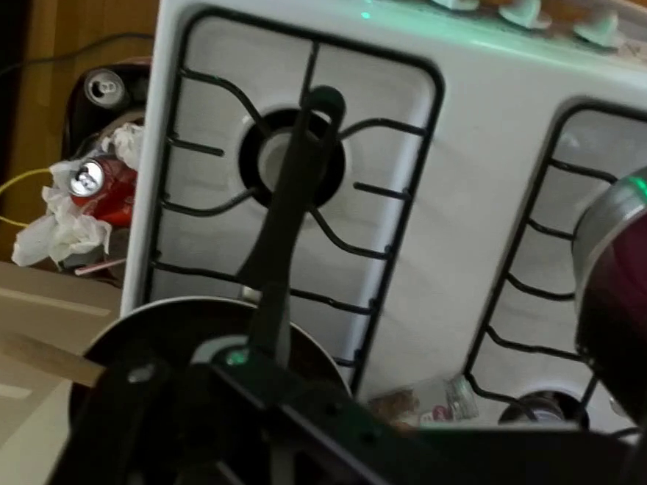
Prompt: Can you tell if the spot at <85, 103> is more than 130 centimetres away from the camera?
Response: no

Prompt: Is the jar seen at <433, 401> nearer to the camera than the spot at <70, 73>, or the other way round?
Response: the jar seen at <433, 401>

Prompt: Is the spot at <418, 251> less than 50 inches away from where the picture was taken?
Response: yes

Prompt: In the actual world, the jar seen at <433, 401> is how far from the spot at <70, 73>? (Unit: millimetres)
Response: approximately 1356 millimetres

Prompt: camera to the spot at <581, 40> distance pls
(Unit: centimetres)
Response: approximately 49.6 centimetres

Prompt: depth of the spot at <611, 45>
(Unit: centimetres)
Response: approximately 48.9 centimetres

